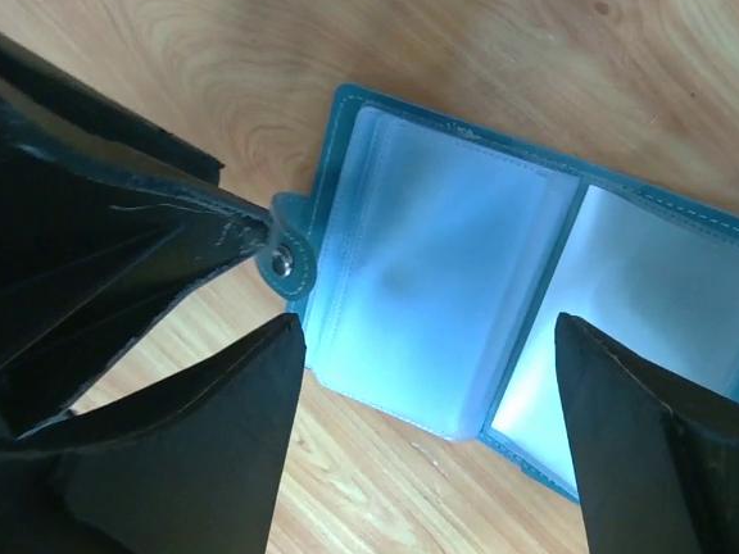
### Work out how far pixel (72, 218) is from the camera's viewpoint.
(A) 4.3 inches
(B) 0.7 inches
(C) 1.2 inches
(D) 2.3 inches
A

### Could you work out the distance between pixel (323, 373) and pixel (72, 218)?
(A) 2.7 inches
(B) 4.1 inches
B

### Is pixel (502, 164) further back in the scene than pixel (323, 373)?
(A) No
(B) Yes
A

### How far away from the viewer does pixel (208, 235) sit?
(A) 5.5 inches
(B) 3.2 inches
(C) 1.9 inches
A

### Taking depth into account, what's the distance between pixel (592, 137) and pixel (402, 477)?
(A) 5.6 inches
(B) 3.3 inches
A

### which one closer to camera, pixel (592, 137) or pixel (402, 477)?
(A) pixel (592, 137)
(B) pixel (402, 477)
A

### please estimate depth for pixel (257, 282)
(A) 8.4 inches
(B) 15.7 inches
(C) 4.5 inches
A

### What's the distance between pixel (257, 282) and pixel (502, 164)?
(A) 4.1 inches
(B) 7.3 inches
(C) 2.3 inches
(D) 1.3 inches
A

